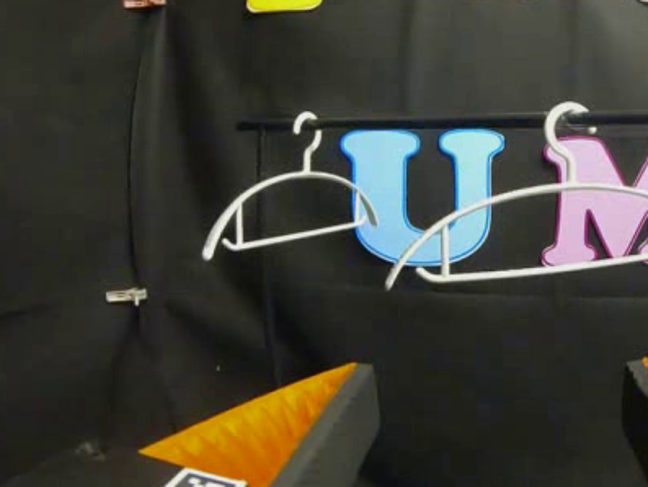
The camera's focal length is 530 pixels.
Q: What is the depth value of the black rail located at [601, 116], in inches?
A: 17.3
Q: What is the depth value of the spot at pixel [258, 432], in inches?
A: 5.1
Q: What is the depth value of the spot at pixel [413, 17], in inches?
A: 38.8
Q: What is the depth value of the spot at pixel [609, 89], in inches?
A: 34.0
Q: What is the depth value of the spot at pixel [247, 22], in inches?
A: 42.8
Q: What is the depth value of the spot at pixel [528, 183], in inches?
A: 38.5
